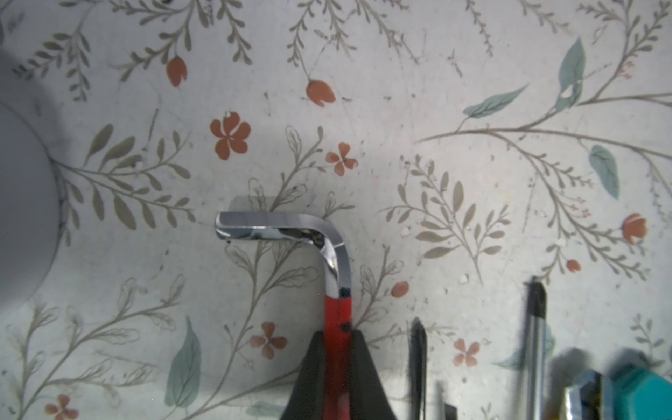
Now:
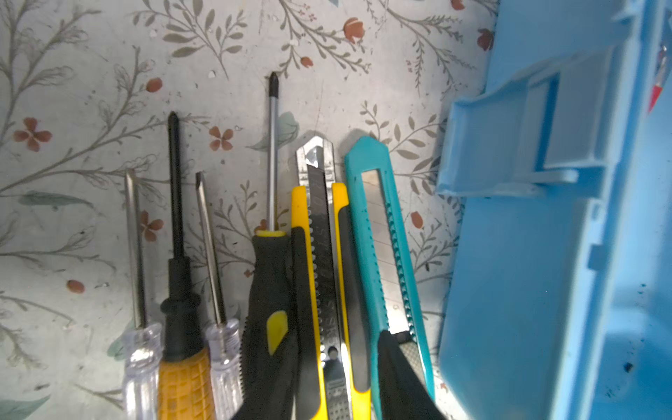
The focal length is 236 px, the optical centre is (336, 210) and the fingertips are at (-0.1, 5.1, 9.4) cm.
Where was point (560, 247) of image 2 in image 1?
out of view
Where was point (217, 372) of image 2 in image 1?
out of view
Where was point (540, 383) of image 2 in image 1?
out of view
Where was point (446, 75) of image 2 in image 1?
out of view
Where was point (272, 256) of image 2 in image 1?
out of view
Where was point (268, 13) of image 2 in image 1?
[536, 208]
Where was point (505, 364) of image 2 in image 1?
out of view
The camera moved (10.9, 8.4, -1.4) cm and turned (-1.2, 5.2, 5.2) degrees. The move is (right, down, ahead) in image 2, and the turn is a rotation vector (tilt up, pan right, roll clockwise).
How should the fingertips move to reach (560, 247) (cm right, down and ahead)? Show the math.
In image 1: out of view, so can't triangulate
Estimated depth ≈ 7.5 cm
Right of the camera = (x − centre x) × depth ÷ focal length = (560 − 336) × 7.5 ÷ 236 = 7.1 cm
Down from the camera = (y − centre y) × depth ÷ focal length = (247 − 210) × 7.5 ÷ 236 = 1.2 cm
Offset = (right, down, depth) − fingertips = (7.1, 1.2, 7.5) − (-0.1, 5.1, 9.4) = (7.2, -3.9, -1.9) cm
Is that point where the fingertips would close? no
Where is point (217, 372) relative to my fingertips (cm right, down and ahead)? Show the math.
In image 1: out of view, so can't triangulate
Estimated depth ≈ 11.1 cm
Right of the camera ≈ -5.6 cm
Down from the camera ≈ 7.1 cm
Offset = (right, down, depth) − fingertips = (-5.6, 7.1, 11.1) − (-0.1, 5.1, 9.4) = (-5.5, 2.0, 1.7) cm
Is that point where the fingertips would close? no
